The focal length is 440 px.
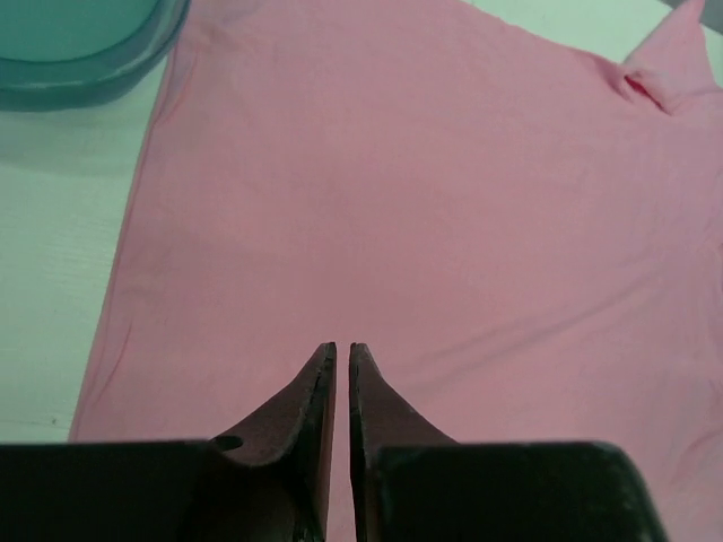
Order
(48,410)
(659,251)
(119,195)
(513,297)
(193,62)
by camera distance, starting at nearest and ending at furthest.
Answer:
(48,410) → (119,195) → (193,62) → (513,297) → (659,251)

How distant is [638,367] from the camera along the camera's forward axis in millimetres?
426

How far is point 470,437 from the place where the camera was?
351 mm

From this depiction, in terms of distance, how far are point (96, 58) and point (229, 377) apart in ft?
0.645

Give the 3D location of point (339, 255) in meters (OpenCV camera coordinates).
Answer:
(-0.022, -0.014, 0.330)

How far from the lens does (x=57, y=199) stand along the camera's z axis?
0.883 ft

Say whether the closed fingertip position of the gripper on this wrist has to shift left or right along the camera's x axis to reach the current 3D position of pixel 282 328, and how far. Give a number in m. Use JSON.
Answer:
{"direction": "left", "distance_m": 0.052}

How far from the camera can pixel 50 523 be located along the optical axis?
0.030 m

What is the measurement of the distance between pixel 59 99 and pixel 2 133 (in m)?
0.073

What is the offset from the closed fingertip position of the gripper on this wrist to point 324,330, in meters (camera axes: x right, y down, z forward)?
(-0.024, 0.016, 0.171)

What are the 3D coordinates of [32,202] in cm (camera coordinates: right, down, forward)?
(-20.5, -4.4, 26.4)

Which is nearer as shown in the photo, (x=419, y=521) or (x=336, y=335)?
(x=419, y=521)

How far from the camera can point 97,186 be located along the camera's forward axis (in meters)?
0.278

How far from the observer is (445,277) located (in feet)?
1.184

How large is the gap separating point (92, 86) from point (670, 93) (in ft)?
1.865

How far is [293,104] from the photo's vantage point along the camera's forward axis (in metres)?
0.332

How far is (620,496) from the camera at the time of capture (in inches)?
1.25

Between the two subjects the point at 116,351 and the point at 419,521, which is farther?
the point at 116,351

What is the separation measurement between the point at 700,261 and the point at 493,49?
0.326 metres

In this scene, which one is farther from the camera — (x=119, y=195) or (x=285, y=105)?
(x=285, y=105)

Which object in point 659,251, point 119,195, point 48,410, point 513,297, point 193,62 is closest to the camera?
point 48,410

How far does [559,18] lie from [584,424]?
402mm

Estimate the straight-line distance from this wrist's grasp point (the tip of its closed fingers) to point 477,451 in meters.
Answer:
0.117

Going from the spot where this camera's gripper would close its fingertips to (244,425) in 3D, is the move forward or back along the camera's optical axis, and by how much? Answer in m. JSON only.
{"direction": "back", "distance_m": 0.067}

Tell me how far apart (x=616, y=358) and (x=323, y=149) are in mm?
333

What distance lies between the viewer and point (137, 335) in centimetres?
27.6

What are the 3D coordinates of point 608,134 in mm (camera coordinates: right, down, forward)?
(248, -145, 452)
